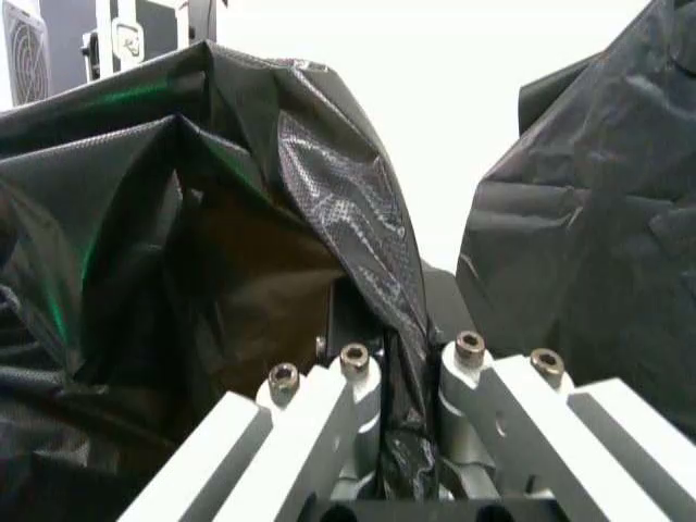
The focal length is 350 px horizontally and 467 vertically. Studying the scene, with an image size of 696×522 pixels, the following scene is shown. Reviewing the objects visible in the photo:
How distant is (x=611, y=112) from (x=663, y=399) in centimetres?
16.2

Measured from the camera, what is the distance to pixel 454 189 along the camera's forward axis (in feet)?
1.212

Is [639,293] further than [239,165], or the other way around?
[639,293]

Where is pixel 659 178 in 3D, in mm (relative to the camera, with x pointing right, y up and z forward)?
(223, 44, 246)

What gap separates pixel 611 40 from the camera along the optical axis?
0.887 feet

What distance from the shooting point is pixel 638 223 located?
0.253 m

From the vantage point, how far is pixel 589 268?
272 mm

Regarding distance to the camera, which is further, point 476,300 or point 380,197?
point 476,300

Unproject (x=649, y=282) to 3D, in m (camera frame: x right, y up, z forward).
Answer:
(0.221, -0.011, 0.251)

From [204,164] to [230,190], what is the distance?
0.037 feet

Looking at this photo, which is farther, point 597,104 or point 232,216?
point 597,104

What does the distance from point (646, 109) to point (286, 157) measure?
28.0 cm

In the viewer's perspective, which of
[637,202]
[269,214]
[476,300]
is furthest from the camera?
[476,300]

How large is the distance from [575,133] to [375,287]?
0.265 meters

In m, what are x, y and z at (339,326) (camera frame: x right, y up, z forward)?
(-0.001, -0.014, 0.103)

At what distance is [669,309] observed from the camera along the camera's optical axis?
246 mm

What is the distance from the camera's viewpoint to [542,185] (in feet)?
0.977

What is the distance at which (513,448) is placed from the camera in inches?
2.88

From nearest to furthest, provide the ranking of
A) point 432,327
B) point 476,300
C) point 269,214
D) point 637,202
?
point 432,327, point 269,214, point 637,202, point 476,300

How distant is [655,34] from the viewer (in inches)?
9.80

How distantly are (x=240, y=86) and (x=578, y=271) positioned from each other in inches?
10.85

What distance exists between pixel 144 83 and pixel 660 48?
32.7 cm

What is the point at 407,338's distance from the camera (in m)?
0.099
